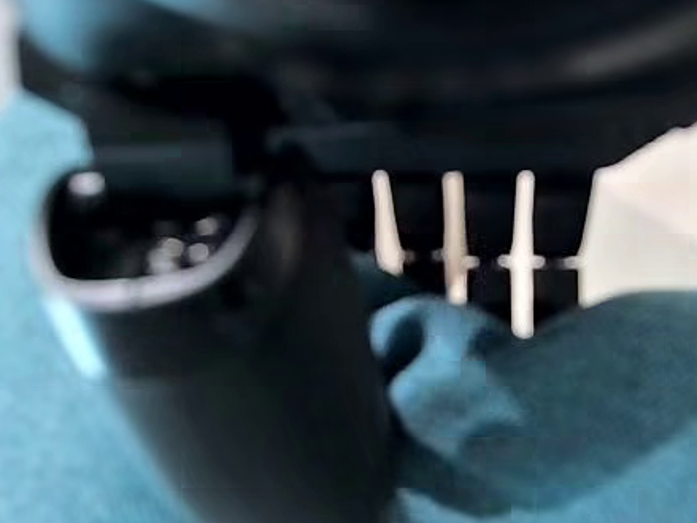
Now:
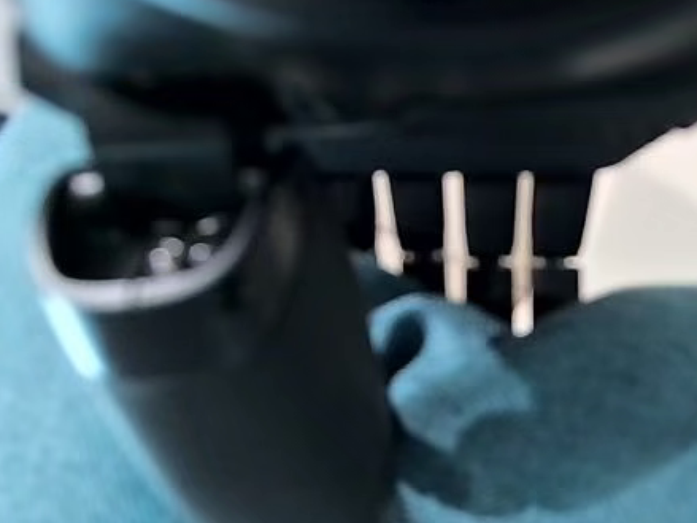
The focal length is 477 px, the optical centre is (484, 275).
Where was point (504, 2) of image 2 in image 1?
on the gripper
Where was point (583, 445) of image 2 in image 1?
moved
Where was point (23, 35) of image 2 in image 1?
on the gripper
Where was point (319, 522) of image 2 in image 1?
on the gripper
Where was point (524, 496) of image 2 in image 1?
moved
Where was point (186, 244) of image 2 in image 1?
on the gripper
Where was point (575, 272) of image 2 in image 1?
on the gripper
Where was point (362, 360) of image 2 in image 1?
on the gripper
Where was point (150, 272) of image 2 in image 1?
on the gripper
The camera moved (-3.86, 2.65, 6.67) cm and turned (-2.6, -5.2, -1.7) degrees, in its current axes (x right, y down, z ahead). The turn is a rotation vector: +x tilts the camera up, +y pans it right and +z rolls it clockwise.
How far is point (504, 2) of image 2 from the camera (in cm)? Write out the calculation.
Same point in image 1: it moves with the camera, so can't triangulate
Depth by eye ≈ 4.8 cm
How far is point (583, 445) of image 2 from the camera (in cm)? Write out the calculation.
Same point in image 1: it moved, so can't triangulate
Depth by eye ≈ 9.3 cm
